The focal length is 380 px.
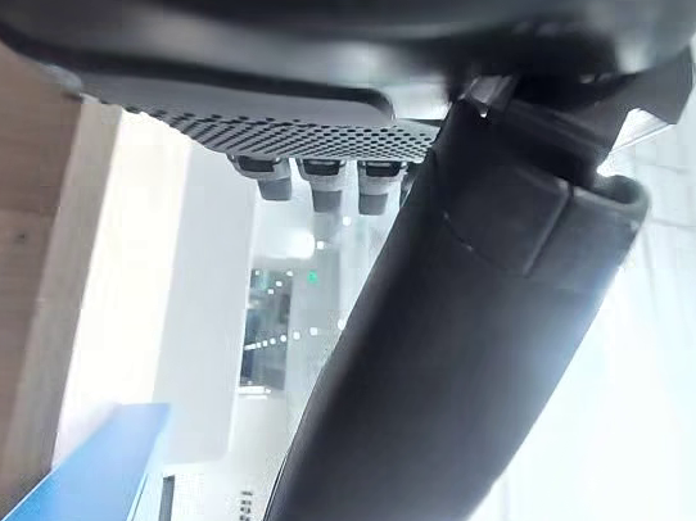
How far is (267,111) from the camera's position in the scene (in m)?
0.064

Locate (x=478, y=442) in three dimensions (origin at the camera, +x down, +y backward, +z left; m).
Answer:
(0.028, -0.057, -0.020)

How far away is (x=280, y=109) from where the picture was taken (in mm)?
64

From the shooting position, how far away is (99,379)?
0.233 meters

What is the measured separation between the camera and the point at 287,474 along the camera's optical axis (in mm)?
70

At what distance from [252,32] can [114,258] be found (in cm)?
22.4

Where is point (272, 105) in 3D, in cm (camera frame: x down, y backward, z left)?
(-2.4, -6.2, 1.2)

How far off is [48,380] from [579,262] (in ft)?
0.671

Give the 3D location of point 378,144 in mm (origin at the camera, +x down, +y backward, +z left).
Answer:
(-27, -88, -7)

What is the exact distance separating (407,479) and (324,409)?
17mm

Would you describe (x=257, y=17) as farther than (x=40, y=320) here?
No

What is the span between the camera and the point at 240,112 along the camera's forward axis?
6.4 cm

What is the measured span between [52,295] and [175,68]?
17.1 centimetres

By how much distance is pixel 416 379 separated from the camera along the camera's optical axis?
2.13 inches

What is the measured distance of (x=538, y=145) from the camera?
4.6 centimetres

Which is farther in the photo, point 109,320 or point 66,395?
point 109,320

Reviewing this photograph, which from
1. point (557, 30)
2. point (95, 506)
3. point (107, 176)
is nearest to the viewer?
point (557, 30)

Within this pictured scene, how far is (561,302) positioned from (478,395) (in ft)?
0.059

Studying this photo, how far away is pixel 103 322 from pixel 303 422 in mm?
202

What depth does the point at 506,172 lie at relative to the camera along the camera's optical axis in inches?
1.80

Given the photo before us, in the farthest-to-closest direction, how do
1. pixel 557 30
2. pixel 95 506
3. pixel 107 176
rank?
pixel 107 176, pixel 95 506, pixel 557 30

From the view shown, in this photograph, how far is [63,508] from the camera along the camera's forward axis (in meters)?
0.144
